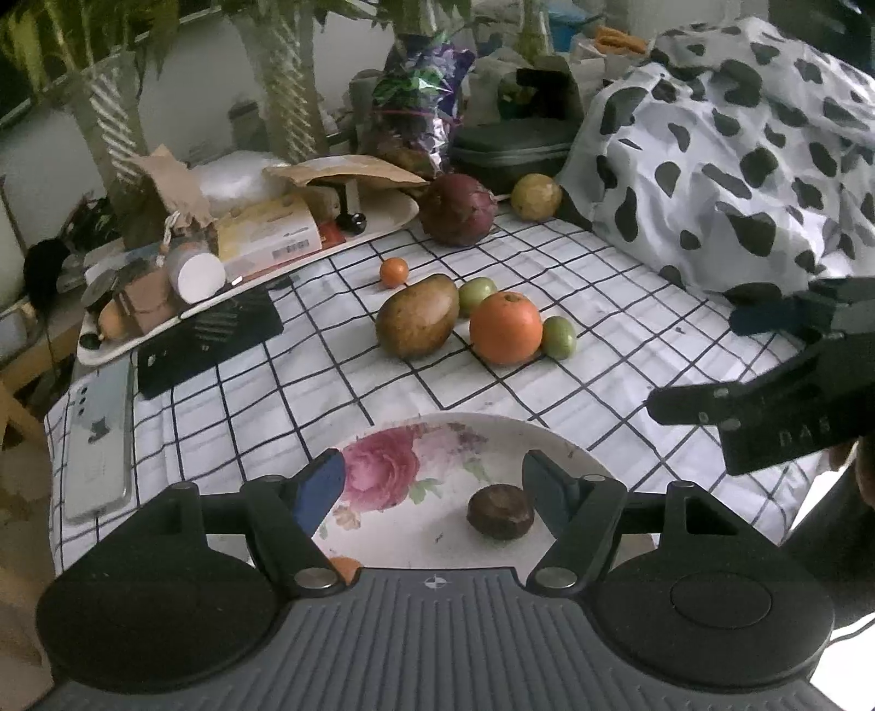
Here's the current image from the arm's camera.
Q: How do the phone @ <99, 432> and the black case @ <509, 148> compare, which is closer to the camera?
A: the phone
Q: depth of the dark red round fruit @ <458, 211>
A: 36.6 cm
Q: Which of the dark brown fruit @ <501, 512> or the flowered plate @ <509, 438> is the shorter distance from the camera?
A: the dark brown fruit
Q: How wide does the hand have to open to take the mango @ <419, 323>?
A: 6.8 cm
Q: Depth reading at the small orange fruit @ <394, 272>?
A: 35.9 cm
